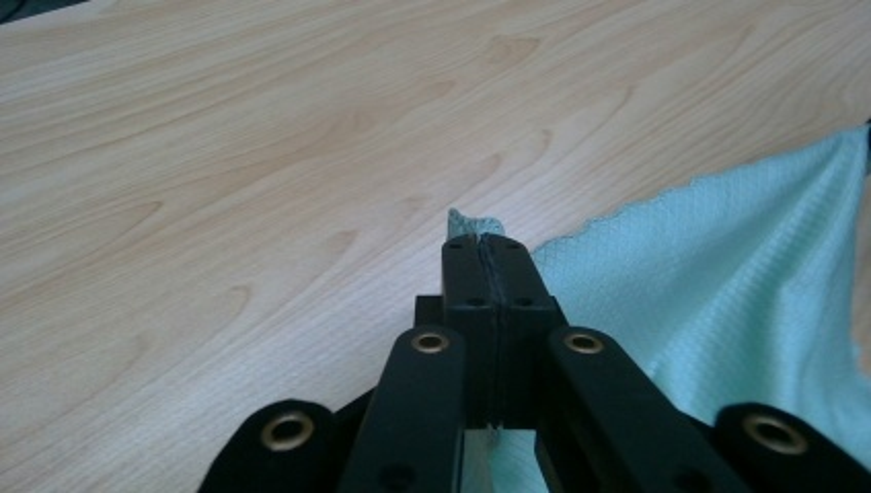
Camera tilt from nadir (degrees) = 29
